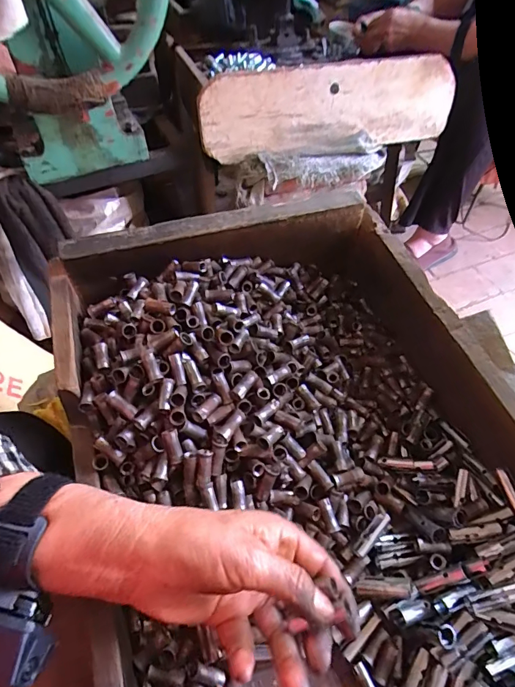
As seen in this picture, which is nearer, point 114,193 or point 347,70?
point 347,70

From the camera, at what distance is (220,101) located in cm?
73.6

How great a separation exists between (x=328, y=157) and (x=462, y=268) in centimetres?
56.9

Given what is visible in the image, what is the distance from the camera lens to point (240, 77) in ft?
2.387

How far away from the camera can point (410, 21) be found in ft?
2.988

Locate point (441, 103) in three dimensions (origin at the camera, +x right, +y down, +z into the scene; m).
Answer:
(0.364, -0.476, 0.840)

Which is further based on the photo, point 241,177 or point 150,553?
point 241,177

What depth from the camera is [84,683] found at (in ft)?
0.903

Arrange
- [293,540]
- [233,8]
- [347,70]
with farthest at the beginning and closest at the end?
[233,8]
[347,70]
[293,540]

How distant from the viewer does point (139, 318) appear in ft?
1.165

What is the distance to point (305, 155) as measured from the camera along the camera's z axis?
0.802 metres

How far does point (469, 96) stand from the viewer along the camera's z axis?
2.922ft

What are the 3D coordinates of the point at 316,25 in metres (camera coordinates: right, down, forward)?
(0.177, -0.953, 1.272)

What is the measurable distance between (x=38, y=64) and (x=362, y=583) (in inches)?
29.91

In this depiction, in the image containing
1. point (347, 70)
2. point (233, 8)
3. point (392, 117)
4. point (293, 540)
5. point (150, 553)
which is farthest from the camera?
point (233, 8)

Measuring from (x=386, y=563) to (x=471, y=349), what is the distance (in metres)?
0.181

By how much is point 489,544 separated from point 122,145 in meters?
0.770

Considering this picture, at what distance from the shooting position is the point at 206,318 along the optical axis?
0.374 metres

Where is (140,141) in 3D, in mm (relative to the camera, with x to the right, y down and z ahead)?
(-207, -360, 755)

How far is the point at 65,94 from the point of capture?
2.034 ft

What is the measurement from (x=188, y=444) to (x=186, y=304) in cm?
12.2

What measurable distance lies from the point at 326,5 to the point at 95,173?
2111mm

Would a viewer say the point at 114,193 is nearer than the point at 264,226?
No
